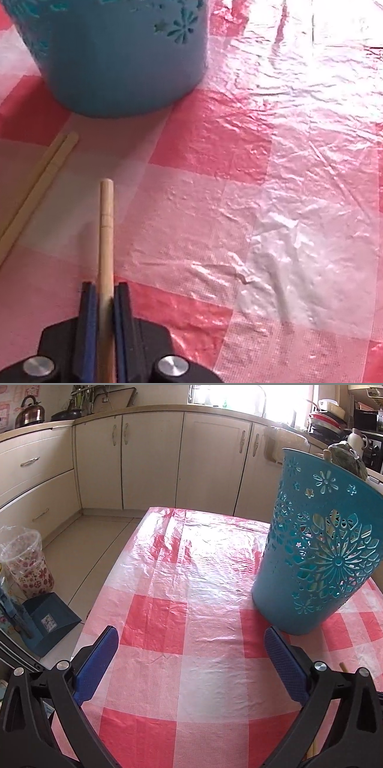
What distance is there between the spot at pixel [291, 23] and the single wooden chopstick near [105, 223]?
(A) 37.7 cm
(B) 72.8 cm
(C) 19.5 cm
Answer:
(C) 19.5 cm
Checking: how far is the single wooden chopstick near [105, 223] from my camera right now?
(A) 8.0 cm
(B) 14.2 cm
Answer:
(B) 14.2 cm
Is it the case that the spot at pixel [291, 23] is closer to the camera than the spot at pixel [361, 160]?
(A) No
(B) Yes
Answer:
(A) No
closest to cam between the spot at pixel [127, 313] and the spot at pixel [186, 284]?
(A) the spot at pixel [127, 313]
(B) the spot at pixel [186, 284]
Answer:
(A) the spot at pixel [127, 313]
Tell me how far into the scene the spot at pixel [156, 296] sits, measured from the camera.
(A) 13.6 cm
(B) 52.4 cm
(C) 7.0 cm
(D) 26.7 cm
Answer:
(A) 13.6 cm
